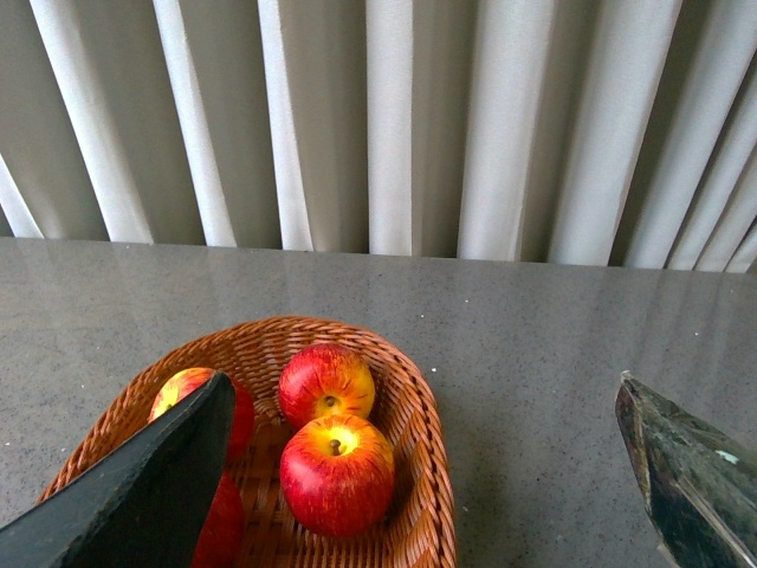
Measured against the claw, the apple at pixel 337,460 lies left.
The apple at pixel 337,460 has a depth from the camera of 11 inches.
